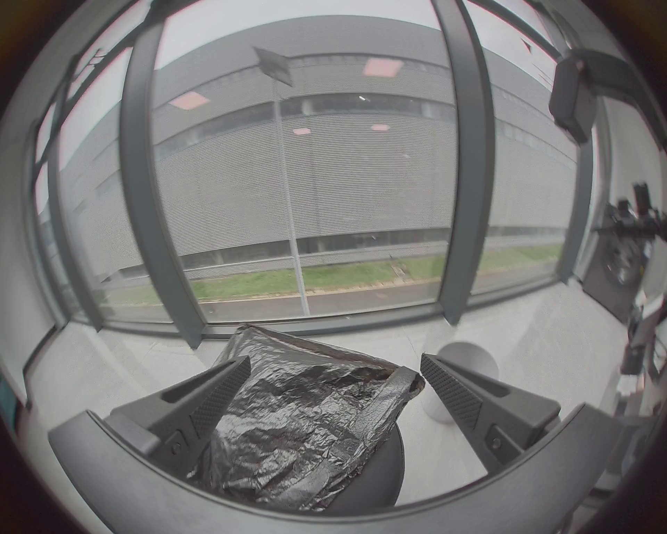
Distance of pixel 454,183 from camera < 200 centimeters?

Yes.

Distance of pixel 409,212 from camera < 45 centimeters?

No.

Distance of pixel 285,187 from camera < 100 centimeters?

Yes.

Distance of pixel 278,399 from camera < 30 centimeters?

Yes.

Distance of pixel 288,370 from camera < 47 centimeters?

Yes.

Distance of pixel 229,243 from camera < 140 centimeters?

Yes.

